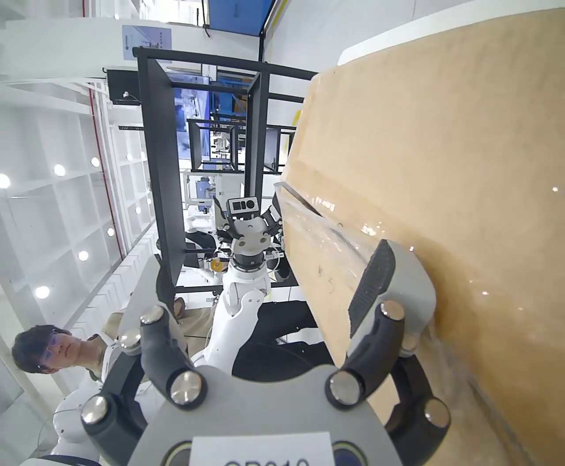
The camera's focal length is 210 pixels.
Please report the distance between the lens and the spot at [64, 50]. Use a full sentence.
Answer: Measured from the camera, the spot at [64, 50] is 2.36 m away.
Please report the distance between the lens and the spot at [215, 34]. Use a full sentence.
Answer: Measured from the camera, the spot at [215, 34] is 2.55 m away.
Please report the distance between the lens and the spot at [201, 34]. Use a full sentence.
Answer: Measured from the camera, the spot at [201, 34] is 2.52 m away.
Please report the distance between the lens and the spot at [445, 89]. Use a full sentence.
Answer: Measured from the camera, the spot at [445, 89] is 0.08 m away.
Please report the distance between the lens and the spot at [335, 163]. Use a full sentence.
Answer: Measured from the camera, the spot at [335, 163] is 0.15 m away.
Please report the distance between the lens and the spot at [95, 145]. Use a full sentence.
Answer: Measured from the camera, the spot at [95, 145] is 4.42 m away.
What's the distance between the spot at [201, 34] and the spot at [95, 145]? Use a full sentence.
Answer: In the real scene, the spot at [201, 34] and the spot at [95, 145] are separated by 3.58 m, point to point.
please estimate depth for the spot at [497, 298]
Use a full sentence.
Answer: The spot at [497, 298] is at a depth of 0.06 m.
